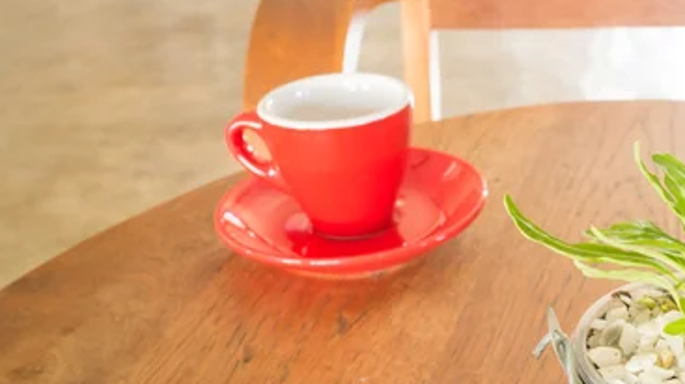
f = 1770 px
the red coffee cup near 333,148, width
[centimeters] About 7.7 cm.
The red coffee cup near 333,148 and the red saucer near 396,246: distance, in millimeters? About 64 mm.
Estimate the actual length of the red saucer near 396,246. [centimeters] About 13.9 cm.
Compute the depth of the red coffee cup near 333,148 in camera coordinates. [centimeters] About 86.8 cm.
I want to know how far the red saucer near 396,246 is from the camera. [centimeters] About 89.9 cm.
